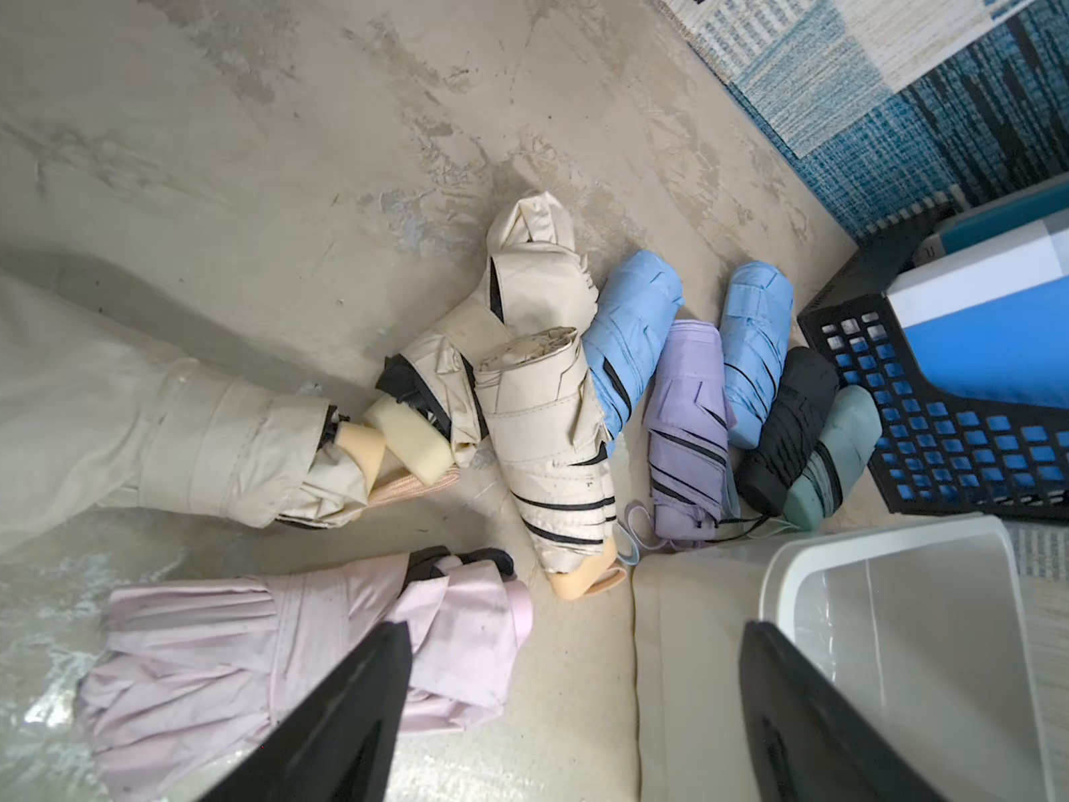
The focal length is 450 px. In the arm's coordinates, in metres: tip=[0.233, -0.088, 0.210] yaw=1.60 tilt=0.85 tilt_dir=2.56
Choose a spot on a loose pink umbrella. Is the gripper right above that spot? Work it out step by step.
Loose pink umbrella: at (237, 660)
Where the gripper would land: (394, 544)
Offset right in the image ~ -0.065 m
Offset up in the image ~ -0.035 m
Image right, in the arm's axes = (cos(yaw), sin(yaw)) = (cos(1.60), sin(1.60)) = (-0.029, 1.000)
Image up, in the arm's axes = (-sin(yaw), cos(yaw)) = (-1.000, -0.029)
Move = offset right * image right + offset up * image up = -0.065 * (-0.029, 1.000) + (-0.035) * (-1.000, -0.029) = (0.037, -0.064) m
Goal = tip + move = (0.233, -0.088) + (0.037, -0.064) = (0.270, -0.152) m
Distance to move = sqrt(0.037**2 + (-0.064)**2) = 0.074 m
Lined up (within 0.02 m)? 0.074 >= 0.02, so no
